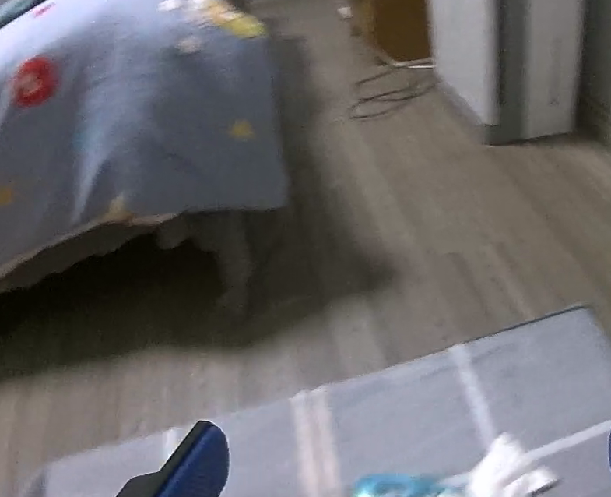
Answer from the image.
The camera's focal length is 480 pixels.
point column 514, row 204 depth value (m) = 0.837
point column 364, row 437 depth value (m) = 0.328
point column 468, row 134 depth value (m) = 1.065
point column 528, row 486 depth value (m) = 0.259
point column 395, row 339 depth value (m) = 0.672
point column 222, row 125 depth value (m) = 0.631
